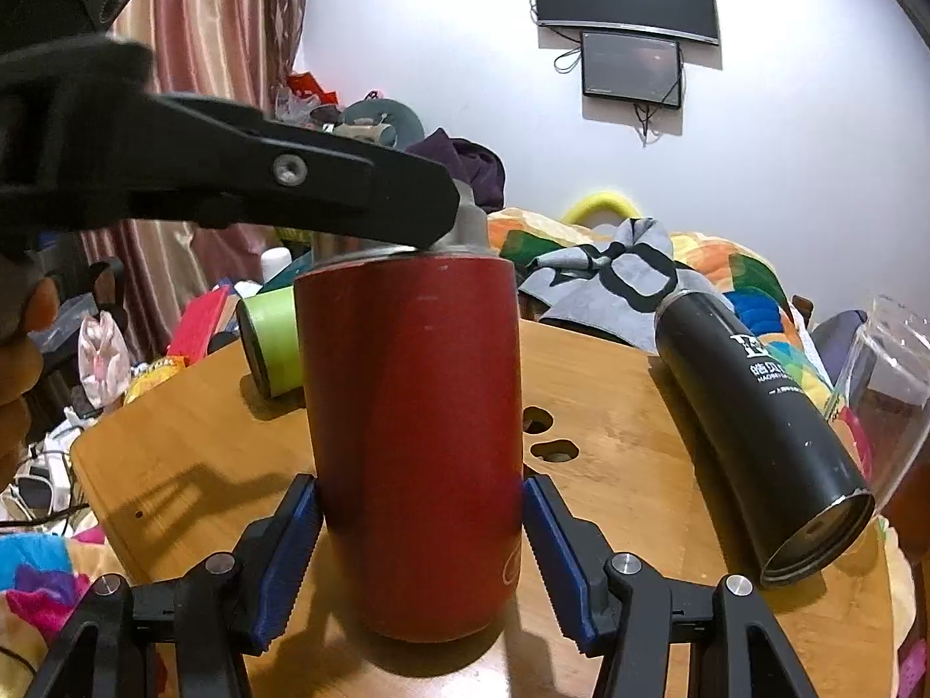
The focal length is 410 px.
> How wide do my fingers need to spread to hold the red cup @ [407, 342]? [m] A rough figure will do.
0.05 m
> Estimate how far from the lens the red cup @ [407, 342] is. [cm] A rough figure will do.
9 cm
